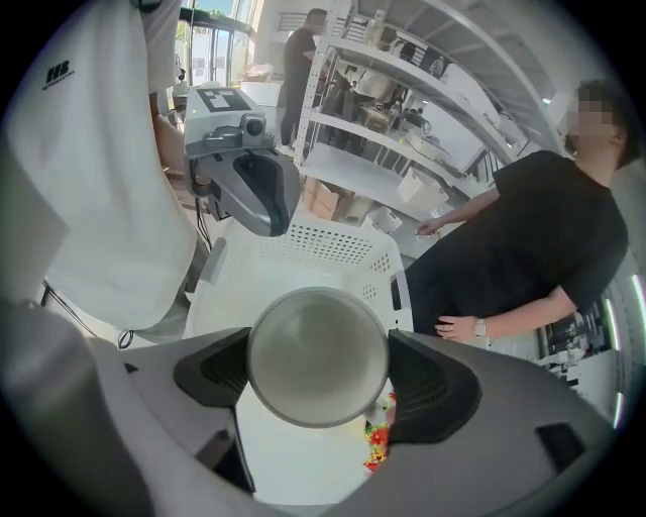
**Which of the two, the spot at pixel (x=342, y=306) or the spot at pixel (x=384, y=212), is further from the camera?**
the spot at pixel (x=384, y=212)

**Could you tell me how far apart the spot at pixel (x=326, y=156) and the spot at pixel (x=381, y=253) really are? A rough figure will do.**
about 116cm

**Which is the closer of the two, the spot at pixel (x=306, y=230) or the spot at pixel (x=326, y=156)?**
the spot at pixel (x=306, y=230)

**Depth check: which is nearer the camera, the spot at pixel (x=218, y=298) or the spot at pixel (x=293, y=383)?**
the spot at pixel (x=293, y=383)

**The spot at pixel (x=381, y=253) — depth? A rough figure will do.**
about 37cm

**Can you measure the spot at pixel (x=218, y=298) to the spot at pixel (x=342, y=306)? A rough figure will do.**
about 27cm

